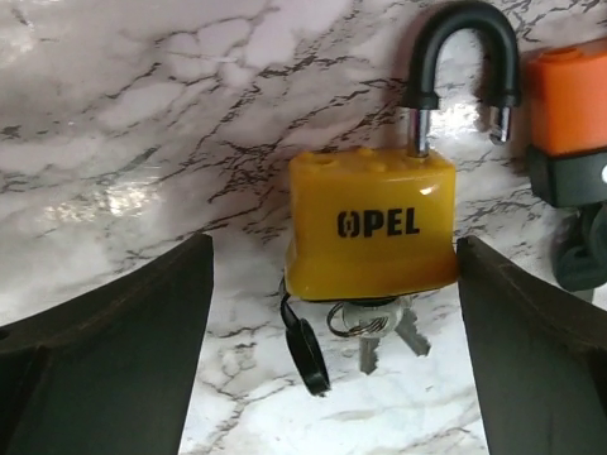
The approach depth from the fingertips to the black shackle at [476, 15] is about 4 cm.
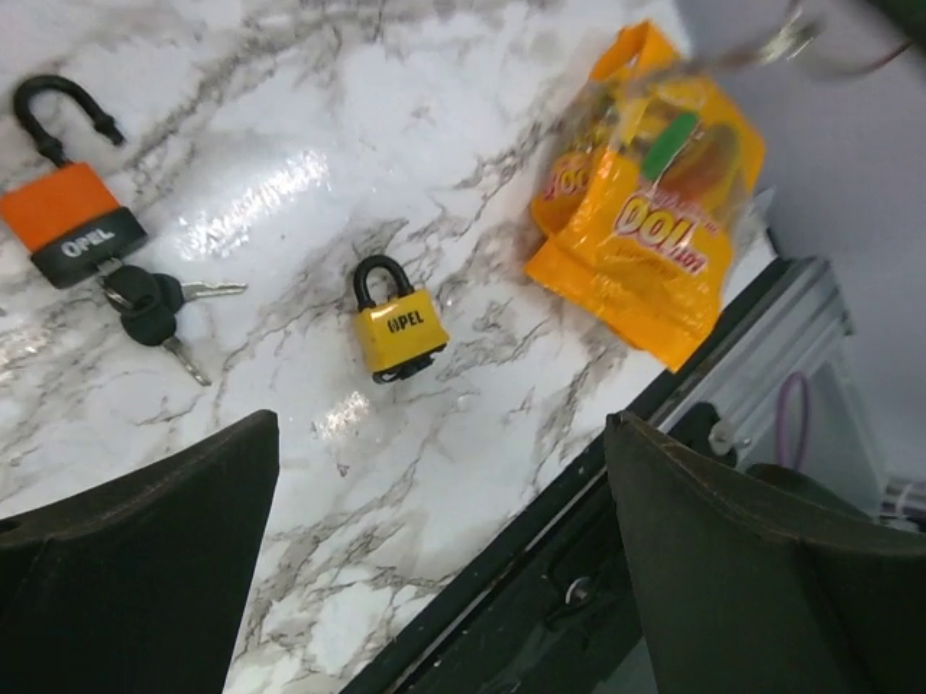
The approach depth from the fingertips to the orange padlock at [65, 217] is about 12 cm.
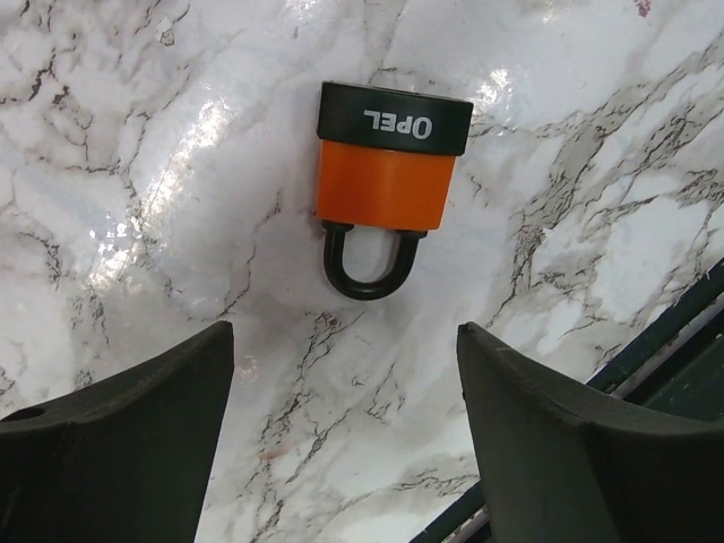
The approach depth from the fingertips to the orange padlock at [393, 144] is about 3 cm.
